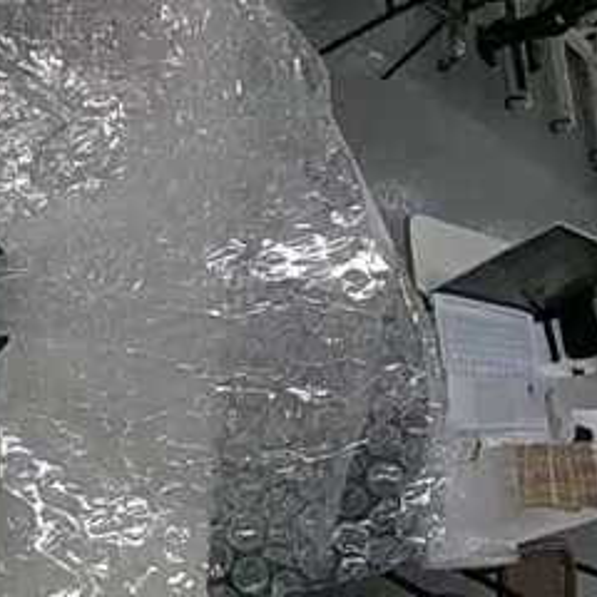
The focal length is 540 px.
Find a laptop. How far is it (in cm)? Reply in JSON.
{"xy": [493, 299], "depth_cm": 102.7}
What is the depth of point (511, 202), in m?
2.832
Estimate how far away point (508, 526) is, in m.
0.938
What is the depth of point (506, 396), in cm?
102.4
